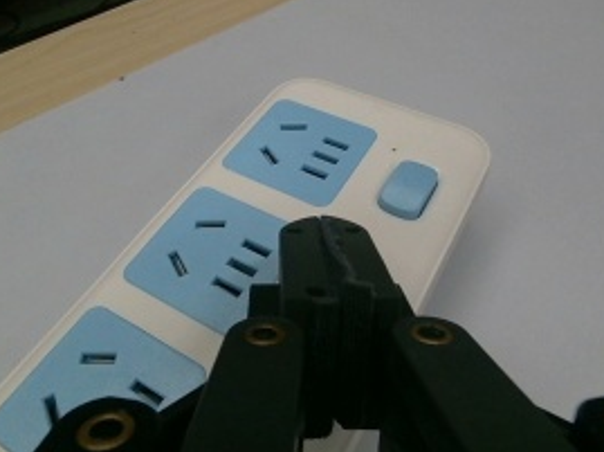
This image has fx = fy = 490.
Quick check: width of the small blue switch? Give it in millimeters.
11 mm
